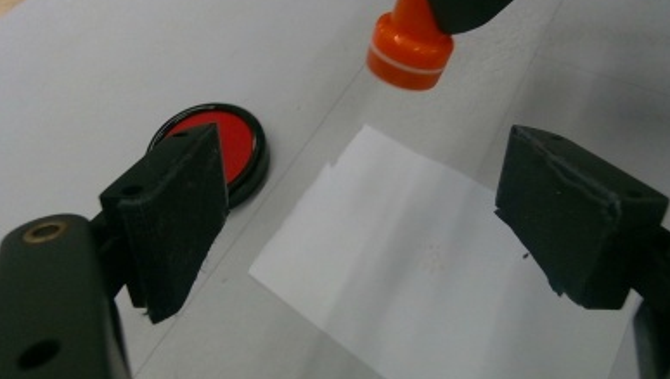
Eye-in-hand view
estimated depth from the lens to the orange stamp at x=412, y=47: 11.1 cm
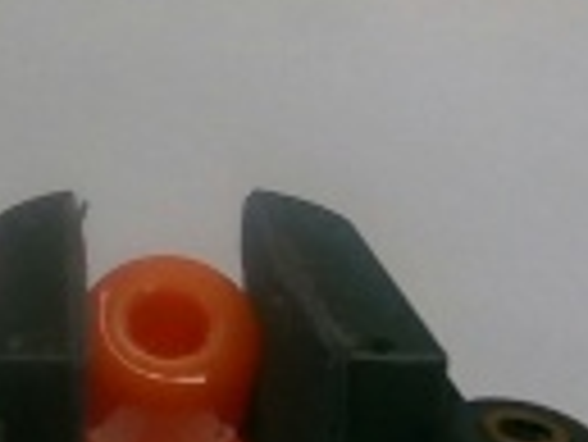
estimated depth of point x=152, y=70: 32.5 cm
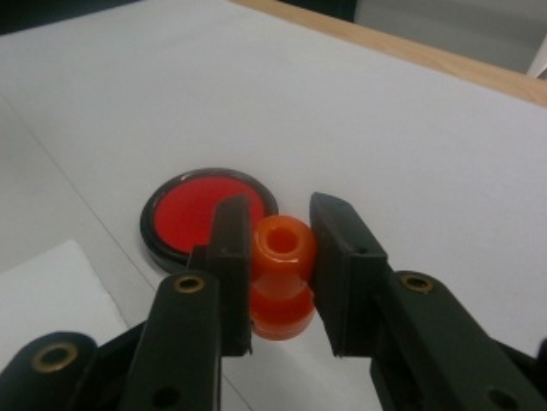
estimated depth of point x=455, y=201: 21.2 cm
